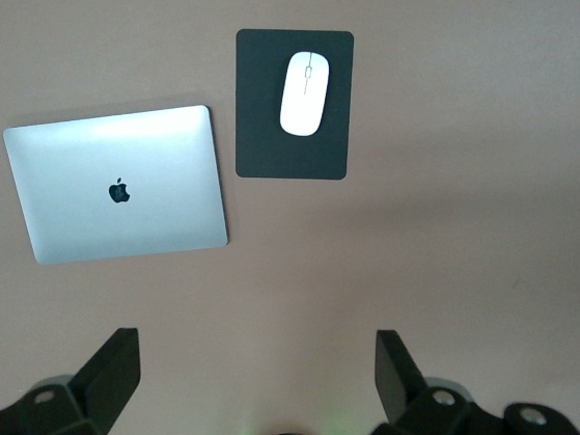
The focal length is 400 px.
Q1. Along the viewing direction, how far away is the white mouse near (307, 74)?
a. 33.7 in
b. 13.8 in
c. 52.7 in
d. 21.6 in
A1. d. 21.6 in

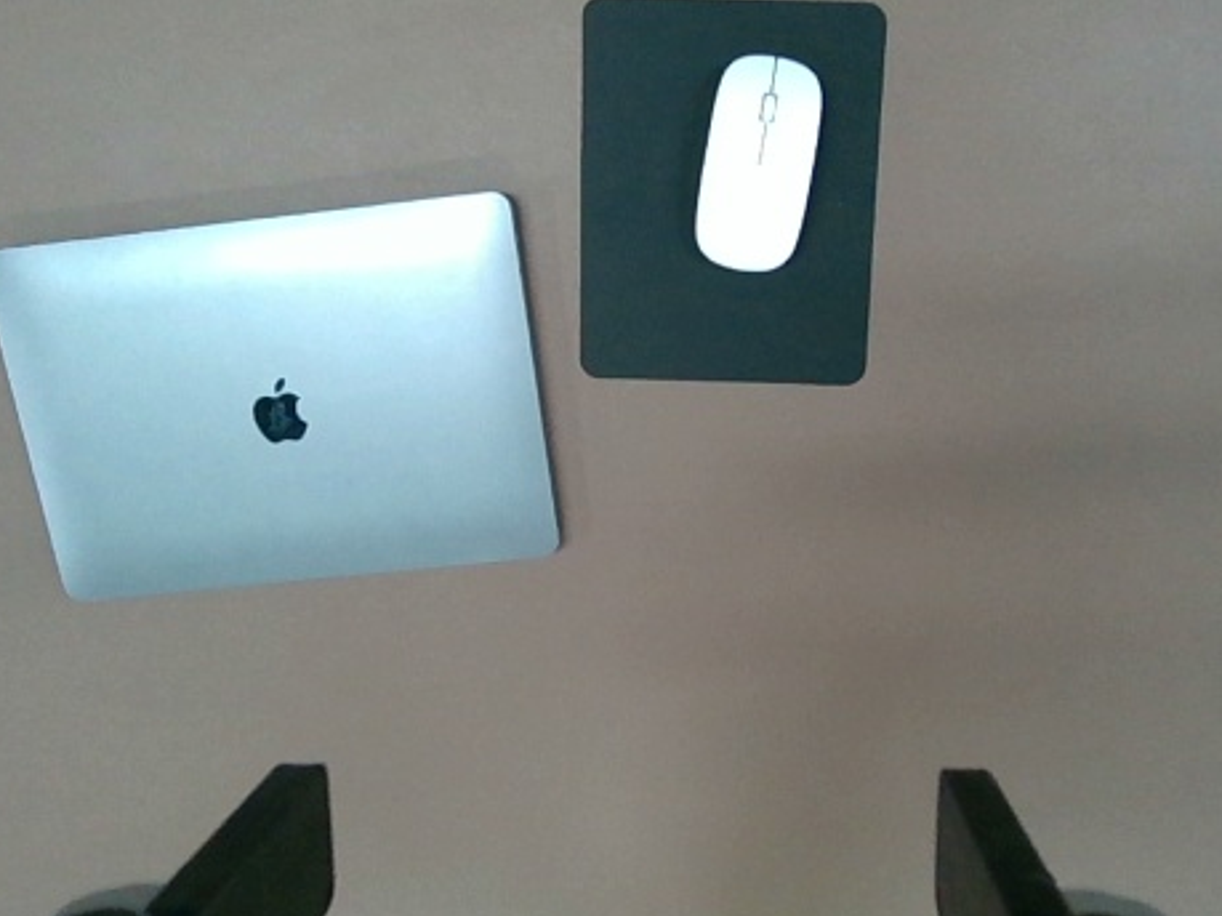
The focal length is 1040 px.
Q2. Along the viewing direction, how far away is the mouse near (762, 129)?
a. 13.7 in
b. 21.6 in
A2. b. 21.6 in

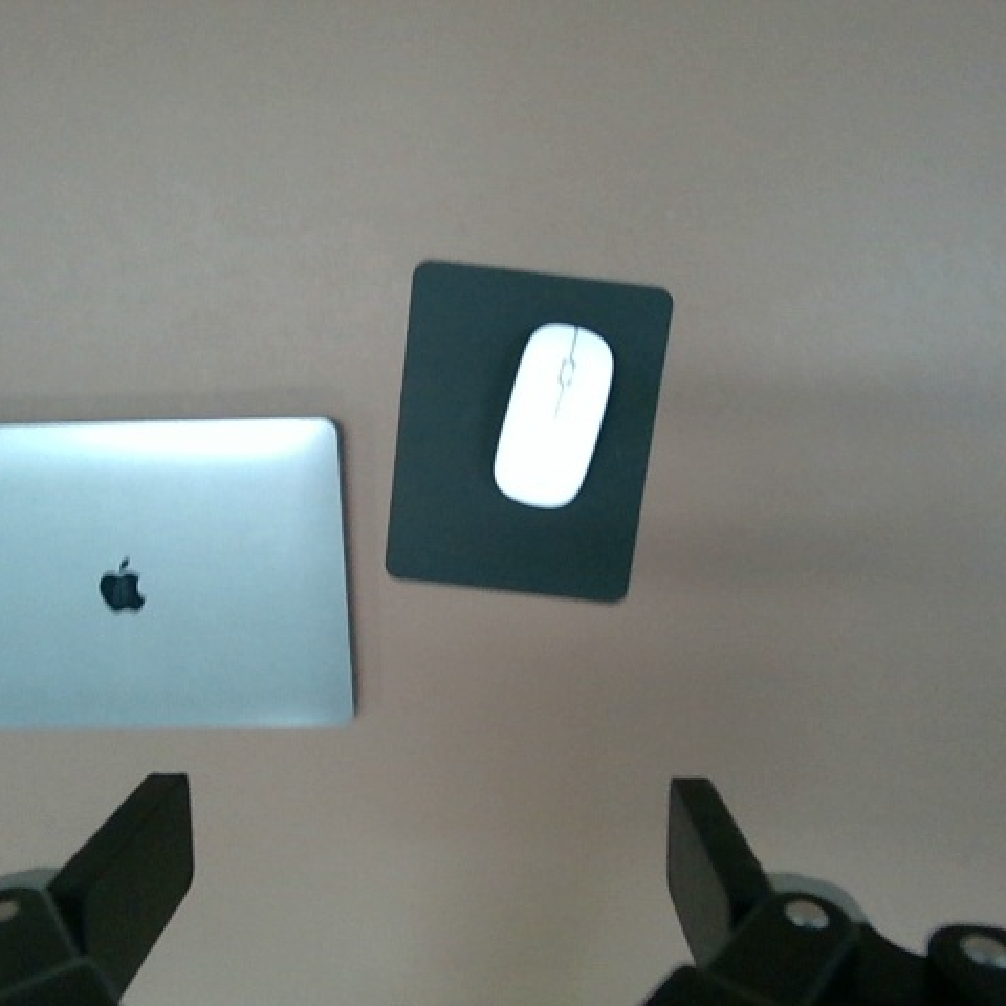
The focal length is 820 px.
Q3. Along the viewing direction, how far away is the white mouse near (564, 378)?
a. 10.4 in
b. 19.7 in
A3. b. 19.7 in

